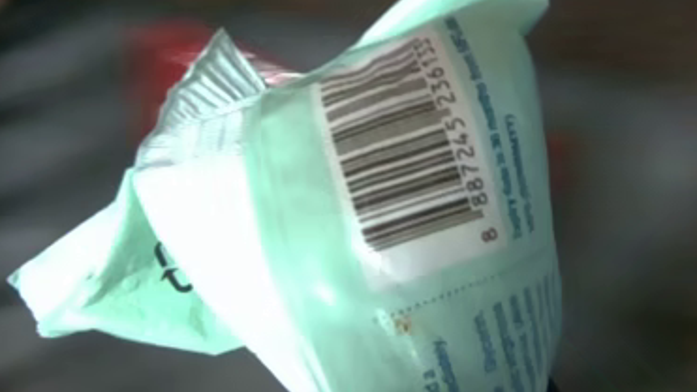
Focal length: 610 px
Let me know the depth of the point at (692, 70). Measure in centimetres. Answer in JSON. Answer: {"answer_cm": 29.0}
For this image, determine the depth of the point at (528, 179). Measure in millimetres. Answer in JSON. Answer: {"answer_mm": 67}
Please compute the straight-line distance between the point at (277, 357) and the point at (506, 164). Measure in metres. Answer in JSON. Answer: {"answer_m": 0.032}
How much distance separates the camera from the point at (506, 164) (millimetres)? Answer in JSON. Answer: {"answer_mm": 65}
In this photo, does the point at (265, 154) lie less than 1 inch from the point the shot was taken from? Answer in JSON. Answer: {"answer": false}
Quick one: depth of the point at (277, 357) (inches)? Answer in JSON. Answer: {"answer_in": 2.7}
